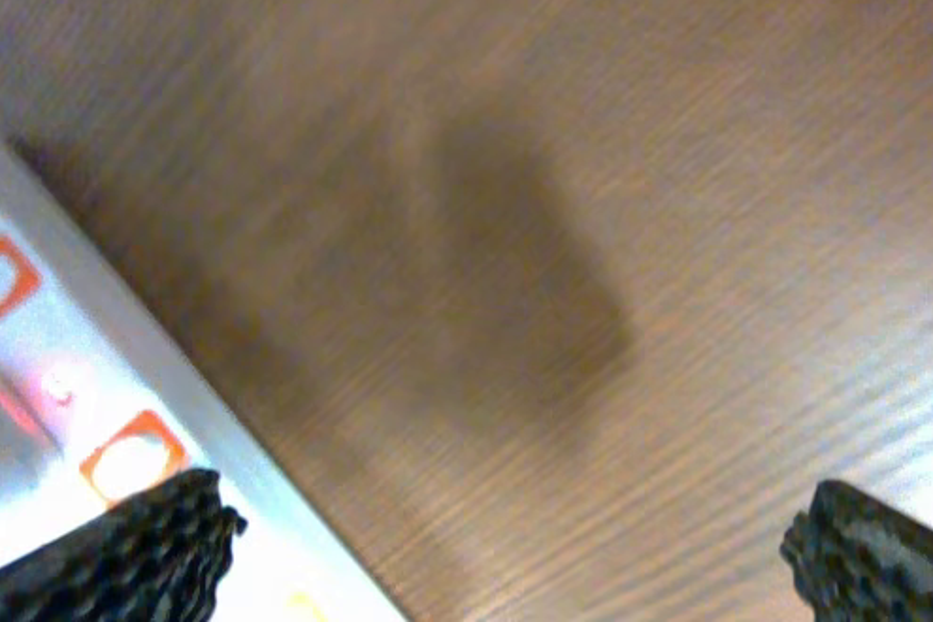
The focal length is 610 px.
I need to line up with the point located at x=34, y=396. How far sideways?
114mm to the left
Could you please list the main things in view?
Brown wood-grain surface, white object with orange markings, two dark textured gripper fingers
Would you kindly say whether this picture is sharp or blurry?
Blurry
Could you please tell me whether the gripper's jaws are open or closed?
Open
